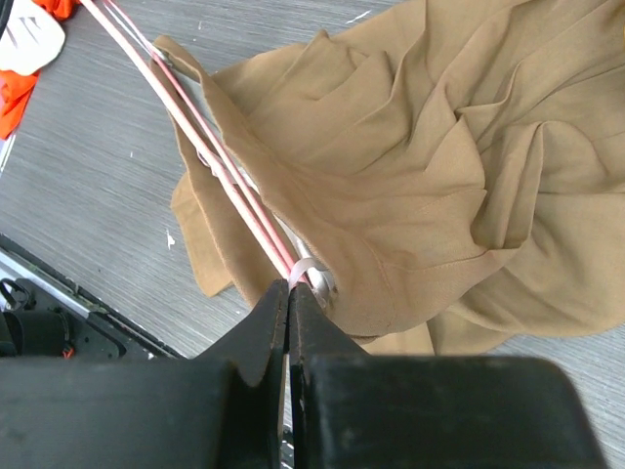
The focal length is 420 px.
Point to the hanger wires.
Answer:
[210,147]

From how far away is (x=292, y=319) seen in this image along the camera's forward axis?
0.11 meters

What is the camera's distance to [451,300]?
0.28 meters

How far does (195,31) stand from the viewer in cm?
47.5

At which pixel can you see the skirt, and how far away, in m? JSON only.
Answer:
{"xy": [434, 166], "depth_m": 0.326}

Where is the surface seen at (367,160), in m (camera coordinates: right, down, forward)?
(0.045, -0.060, 0.350)

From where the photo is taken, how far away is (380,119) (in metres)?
0.34

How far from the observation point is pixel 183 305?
43.3 cm

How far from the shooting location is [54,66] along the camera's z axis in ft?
1.84

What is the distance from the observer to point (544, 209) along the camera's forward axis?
0.984 ft

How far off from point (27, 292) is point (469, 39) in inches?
21.79

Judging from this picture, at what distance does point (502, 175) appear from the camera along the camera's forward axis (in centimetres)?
30.1

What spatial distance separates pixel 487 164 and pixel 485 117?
3.6 centimetres

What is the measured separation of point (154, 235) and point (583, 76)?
415 mm

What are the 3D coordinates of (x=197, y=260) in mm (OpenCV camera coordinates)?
(-116, 26, 421)

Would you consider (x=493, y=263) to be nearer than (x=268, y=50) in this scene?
Yes

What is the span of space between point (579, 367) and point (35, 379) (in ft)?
1.16

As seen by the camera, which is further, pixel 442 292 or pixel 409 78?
pixel 409 78

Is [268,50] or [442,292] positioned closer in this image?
[442,292]
